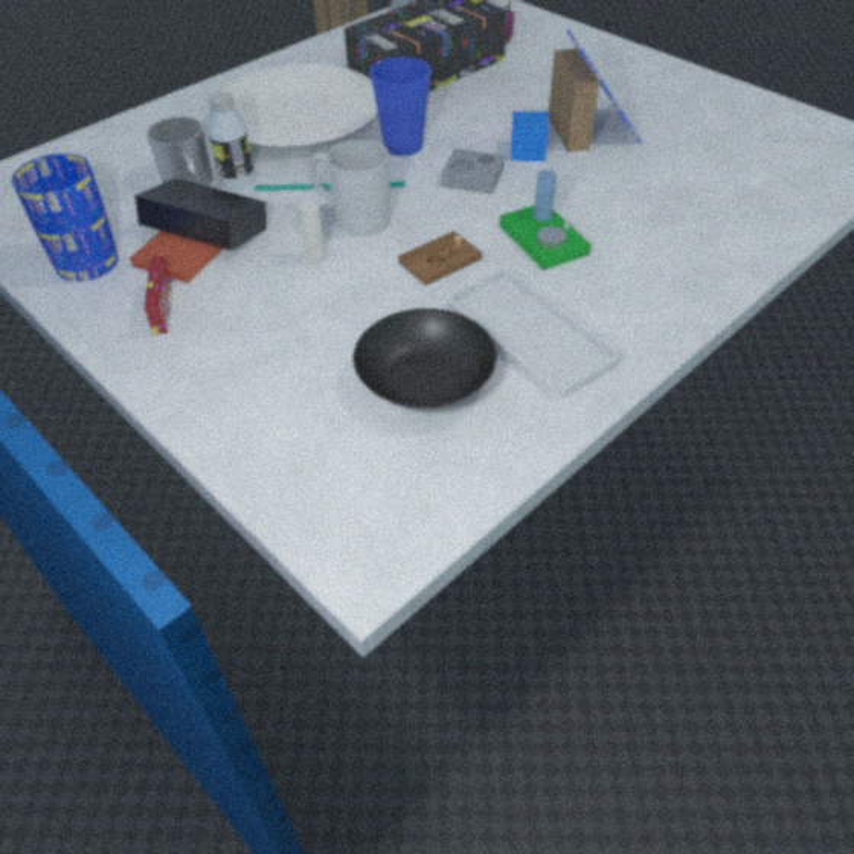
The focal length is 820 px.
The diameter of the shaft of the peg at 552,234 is 33 millimetres.
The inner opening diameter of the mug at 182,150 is 66 millimetres.
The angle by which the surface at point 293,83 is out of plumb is 70°.
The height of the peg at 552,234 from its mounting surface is 8 millimetres.
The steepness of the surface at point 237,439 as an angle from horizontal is 0°.
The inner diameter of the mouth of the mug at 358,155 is 69 millimetres.
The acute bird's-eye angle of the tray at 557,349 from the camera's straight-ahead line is 36°.
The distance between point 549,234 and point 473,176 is 157 millimetres.
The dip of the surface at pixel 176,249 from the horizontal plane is 0°.
